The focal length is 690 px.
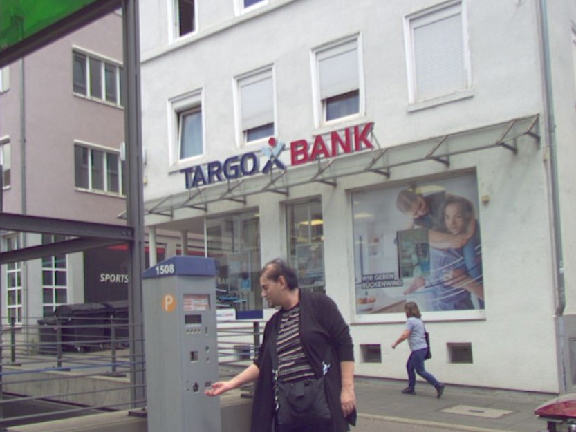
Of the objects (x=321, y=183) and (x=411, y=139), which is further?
(x=321, y=183)

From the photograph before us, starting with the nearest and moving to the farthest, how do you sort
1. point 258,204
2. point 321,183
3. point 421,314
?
1. point 421,314
2. point 321,183
3. point 258,204

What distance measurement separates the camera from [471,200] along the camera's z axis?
1242 cm

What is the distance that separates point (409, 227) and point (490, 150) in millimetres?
1951

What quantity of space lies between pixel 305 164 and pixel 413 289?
3283 millimetres

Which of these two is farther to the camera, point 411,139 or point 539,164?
point 411,139

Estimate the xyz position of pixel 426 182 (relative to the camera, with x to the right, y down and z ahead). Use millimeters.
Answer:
(2441, -562, 12875)

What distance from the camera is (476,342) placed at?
39.0ft

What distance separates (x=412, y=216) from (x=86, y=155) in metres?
14.9

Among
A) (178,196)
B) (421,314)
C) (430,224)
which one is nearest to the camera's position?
(421,314)

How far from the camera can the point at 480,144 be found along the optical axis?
1136cm

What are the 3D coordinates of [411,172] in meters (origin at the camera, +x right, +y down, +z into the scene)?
(2.19, -0.74, 12.88)

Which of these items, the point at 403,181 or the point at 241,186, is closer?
the point at 403,181

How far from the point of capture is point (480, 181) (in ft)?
40.1

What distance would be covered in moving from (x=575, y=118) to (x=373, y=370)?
5.85 metres

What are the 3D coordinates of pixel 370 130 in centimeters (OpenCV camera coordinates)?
(148, -149, 1307)

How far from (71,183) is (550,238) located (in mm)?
14642

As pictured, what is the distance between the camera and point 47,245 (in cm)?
676

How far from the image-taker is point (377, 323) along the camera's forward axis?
42.5 ft

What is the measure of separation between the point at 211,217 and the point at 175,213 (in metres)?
0.91

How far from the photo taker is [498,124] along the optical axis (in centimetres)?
1209

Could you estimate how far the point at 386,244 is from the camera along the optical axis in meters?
13.2

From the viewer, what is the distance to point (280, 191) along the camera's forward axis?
46.3ft
